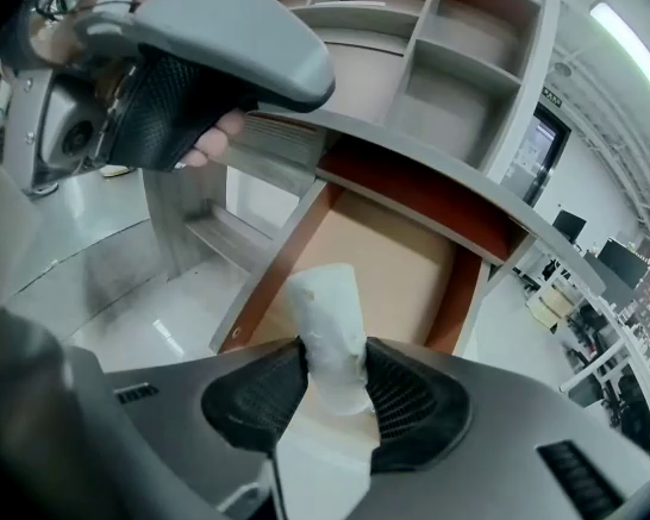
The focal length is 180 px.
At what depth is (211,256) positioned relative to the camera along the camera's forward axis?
815mm

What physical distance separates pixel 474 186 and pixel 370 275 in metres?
0.136

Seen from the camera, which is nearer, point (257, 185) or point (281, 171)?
point (281, 171)

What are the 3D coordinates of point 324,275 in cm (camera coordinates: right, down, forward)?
(0.0, 0.8, 9.3)

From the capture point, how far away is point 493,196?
0.267 feet

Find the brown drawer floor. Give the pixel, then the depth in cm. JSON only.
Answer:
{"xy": [370, 262], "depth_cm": 20.2}

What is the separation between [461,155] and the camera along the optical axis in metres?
0.364

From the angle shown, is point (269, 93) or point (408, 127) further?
point (408, 127)

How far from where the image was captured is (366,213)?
0.216m

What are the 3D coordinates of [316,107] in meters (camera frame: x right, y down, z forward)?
(-0.005, -0.067, 0.065)

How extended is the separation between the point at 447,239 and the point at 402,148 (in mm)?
158

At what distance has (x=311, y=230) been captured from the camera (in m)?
0.199

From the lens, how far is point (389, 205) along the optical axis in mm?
153

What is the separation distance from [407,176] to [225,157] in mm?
229

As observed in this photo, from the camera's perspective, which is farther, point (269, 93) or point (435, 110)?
point (435, 110)

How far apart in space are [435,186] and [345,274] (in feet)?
0.427

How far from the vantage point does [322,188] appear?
0.550 ft

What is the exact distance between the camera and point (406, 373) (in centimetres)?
6.5
